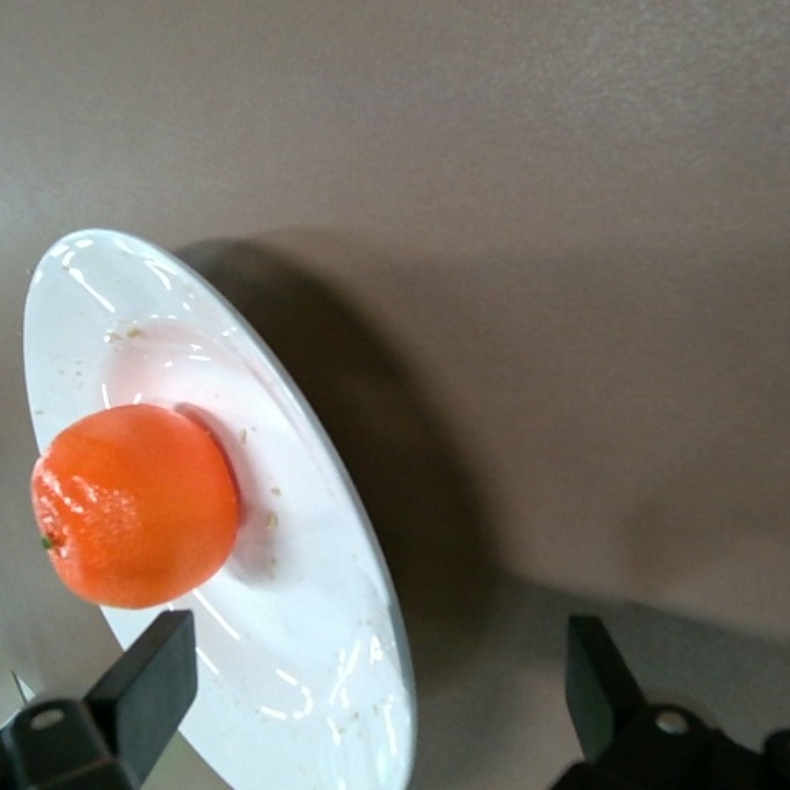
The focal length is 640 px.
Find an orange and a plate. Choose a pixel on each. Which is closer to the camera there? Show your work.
Orange: pixel (134, 489), depth ~ 20.3 cm
Plate: pixel (305, 678), depth ~ 23.5 cm
Compare the depths: 20.3 < 23.5
Closer to the camera: orange
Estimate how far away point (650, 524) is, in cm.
13.8
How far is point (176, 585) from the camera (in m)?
0.218
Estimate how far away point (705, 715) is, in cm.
14.3
